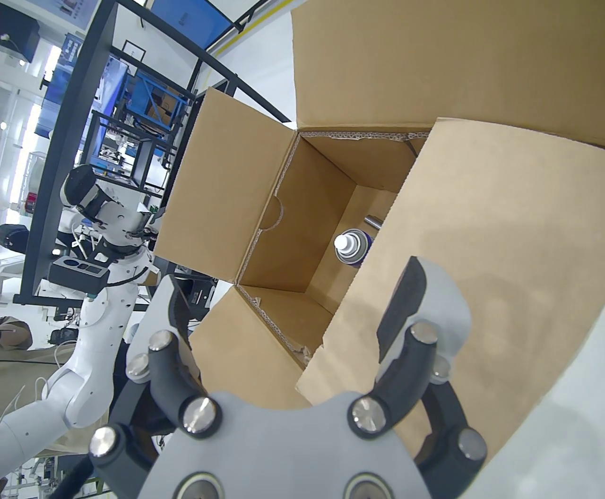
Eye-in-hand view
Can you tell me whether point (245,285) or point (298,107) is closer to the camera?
point (298,107)
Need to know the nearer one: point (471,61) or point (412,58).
point (471,61)
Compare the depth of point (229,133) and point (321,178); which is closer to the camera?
point (229,133)
